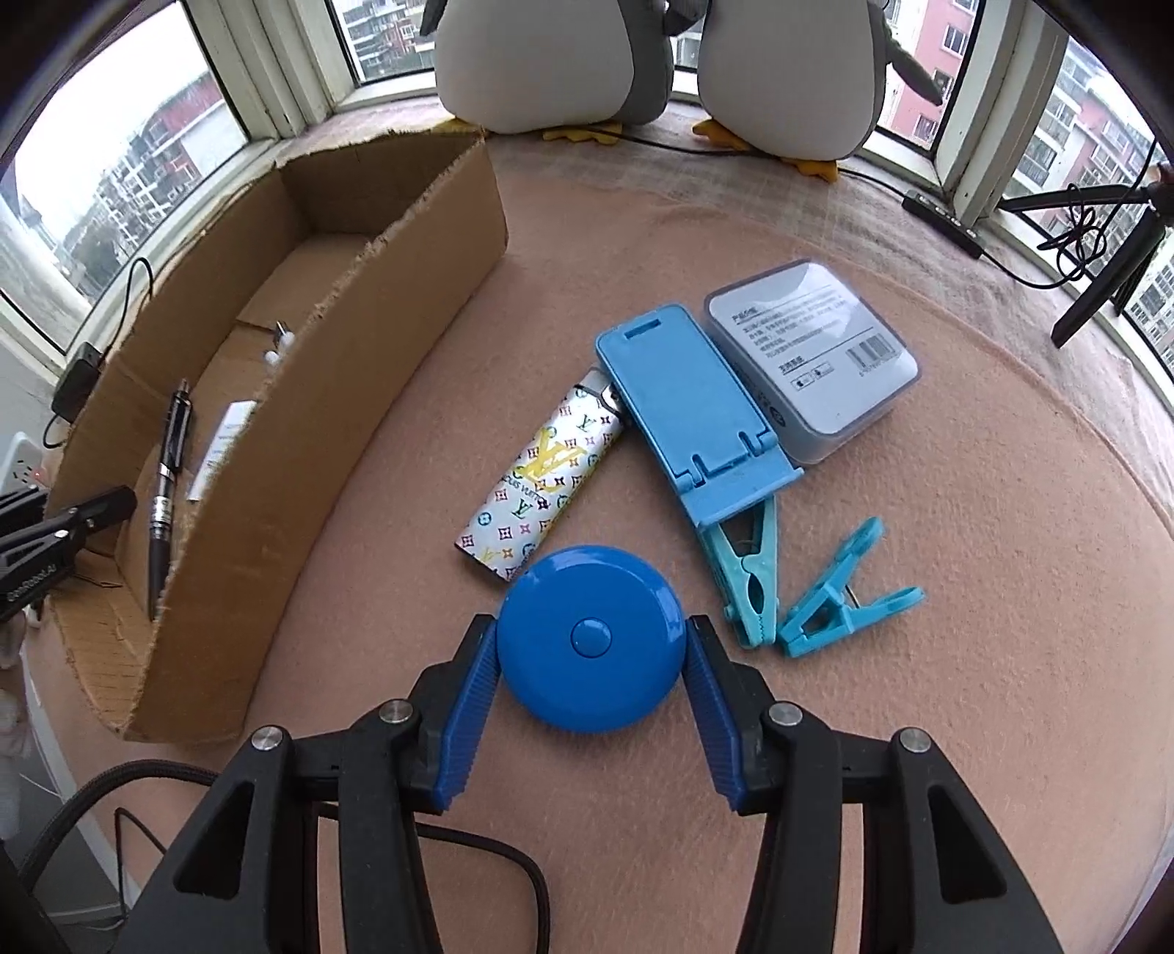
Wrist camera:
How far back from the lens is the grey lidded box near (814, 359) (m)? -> It's about 0.137 m away.
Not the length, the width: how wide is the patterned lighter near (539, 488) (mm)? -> The patterned lighter near (539, 488): about 23 mm.
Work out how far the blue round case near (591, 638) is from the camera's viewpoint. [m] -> That's 0.110 m.
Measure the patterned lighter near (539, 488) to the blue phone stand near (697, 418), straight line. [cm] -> Looks like 5.4 cm.
